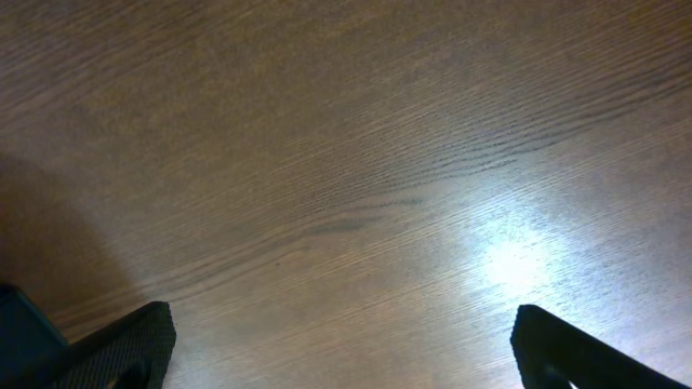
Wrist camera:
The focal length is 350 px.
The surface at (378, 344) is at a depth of 12.4 inches.
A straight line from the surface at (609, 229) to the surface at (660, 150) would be 2.8 inches long.
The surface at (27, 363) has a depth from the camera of 10.7 inches.
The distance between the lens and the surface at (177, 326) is 11.9 inches.
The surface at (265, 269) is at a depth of 11.3 inches.
